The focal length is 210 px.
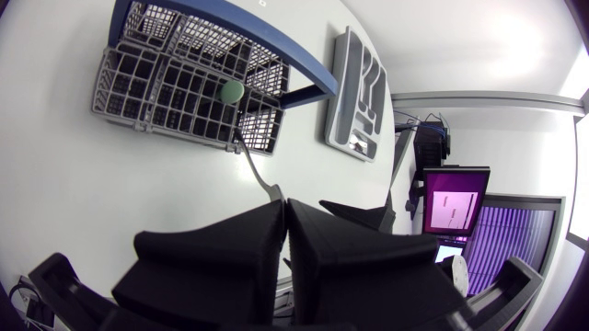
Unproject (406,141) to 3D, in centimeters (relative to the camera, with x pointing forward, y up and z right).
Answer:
(116.6, 5.5, 76.3)

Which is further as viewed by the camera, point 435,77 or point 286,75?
point 435,77

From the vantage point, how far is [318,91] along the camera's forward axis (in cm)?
21.0

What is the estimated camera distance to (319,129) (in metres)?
0.51

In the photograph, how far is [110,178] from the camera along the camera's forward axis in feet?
0.71

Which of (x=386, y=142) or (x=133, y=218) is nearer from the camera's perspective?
(x=133, y=218)

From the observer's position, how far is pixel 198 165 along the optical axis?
1.021 ft

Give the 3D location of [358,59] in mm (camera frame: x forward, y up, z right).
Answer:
(563, 275, 220)

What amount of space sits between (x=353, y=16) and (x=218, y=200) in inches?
30.80

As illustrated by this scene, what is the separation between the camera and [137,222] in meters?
0.24

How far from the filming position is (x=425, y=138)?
1.14 metres

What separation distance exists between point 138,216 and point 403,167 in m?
1.20

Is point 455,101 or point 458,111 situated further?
point 458,111

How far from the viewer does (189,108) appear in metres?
0.20

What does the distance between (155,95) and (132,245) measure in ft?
0.78

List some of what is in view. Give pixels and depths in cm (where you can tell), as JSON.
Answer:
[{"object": "organizer", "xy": [354, 92], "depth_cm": 55.2}, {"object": "silver spoon", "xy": [248, 161]}]

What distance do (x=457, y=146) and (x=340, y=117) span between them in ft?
6.00

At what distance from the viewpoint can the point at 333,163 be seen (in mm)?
555
